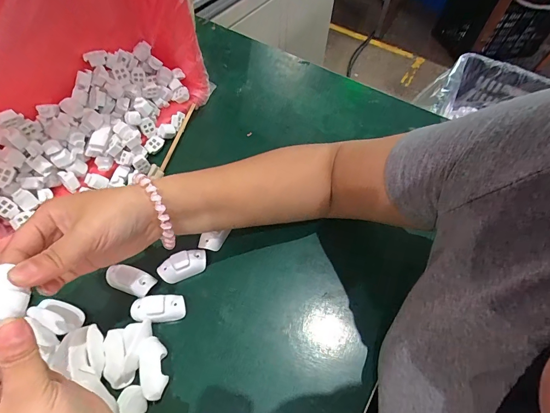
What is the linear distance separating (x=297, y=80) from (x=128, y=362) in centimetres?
45.3

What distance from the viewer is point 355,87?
0.515 m

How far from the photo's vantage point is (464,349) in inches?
8.07

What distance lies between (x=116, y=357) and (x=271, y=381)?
145 mm

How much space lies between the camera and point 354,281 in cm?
36.0

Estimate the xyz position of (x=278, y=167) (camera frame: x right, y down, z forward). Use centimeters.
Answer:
(0.3, -3.9, 32.5)

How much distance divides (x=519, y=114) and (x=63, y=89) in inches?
18.43

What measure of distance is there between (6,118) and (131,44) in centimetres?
18.3

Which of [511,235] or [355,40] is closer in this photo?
[511,235]

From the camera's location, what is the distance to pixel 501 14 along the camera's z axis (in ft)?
4.947

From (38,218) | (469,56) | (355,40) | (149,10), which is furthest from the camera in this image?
(355,40)

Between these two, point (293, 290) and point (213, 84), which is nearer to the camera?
point (293, 290)

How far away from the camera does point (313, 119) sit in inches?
19.76

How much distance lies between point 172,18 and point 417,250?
0.407 meters

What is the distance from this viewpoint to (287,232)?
38.3 centimetres

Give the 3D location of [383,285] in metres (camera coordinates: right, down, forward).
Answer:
(0.118, 0.085, 0.350)

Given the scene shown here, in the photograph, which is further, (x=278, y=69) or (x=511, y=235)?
(x=278, y=69)

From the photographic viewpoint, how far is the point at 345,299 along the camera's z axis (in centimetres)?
34.8

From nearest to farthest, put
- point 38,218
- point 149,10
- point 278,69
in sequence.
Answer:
point 38,218 → point 149,10 → point 278,69

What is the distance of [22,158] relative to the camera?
355mm

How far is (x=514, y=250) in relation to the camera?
183 millimetres

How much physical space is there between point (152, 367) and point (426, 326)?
9.26 inches

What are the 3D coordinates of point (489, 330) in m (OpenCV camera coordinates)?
(0.127, 0.074, 0.192)
